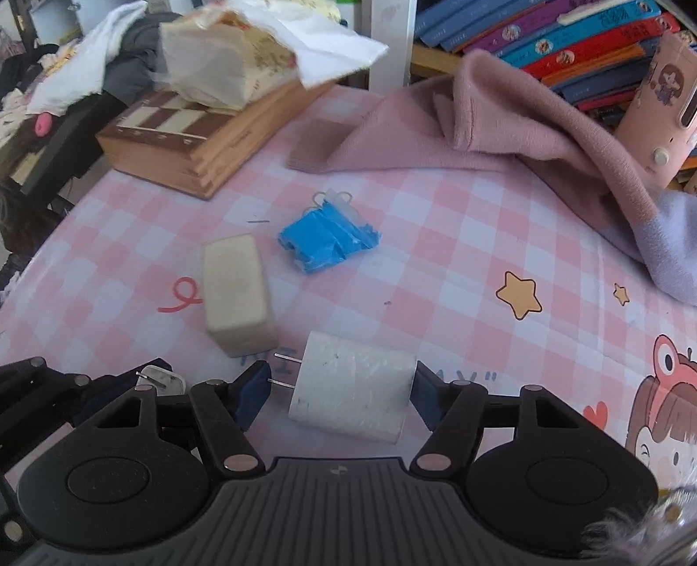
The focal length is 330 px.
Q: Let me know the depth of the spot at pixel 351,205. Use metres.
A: roughly 0.232 metres
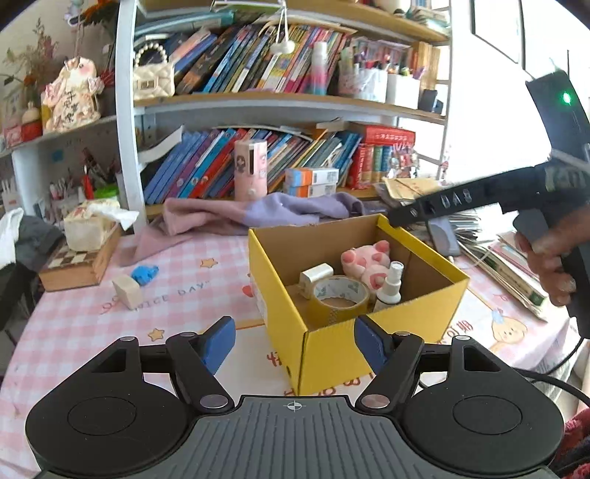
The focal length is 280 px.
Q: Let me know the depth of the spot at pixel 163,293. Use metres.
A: roughly 0.446 metres
